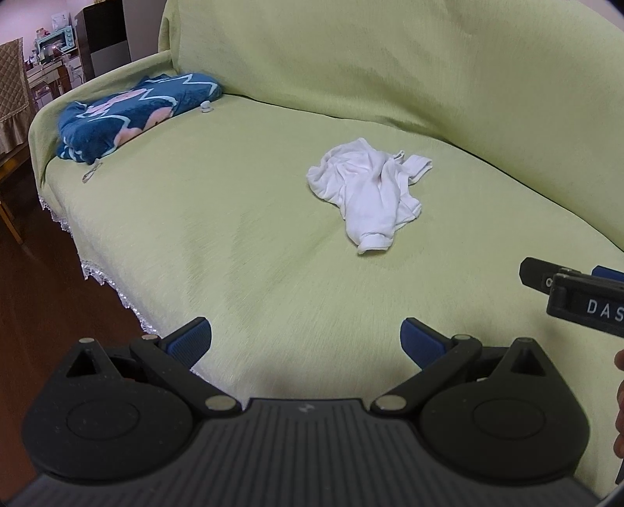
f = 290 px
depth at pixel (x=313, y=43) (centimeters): 59.1
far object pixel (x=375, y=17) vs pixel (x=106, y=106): pixel (x=106, y=106)
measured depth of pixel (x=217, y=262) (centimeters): 37.1
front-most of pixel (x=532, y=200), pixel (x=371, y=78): pixel (x=532, y=200)
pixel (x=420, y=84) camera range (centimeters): 52.6
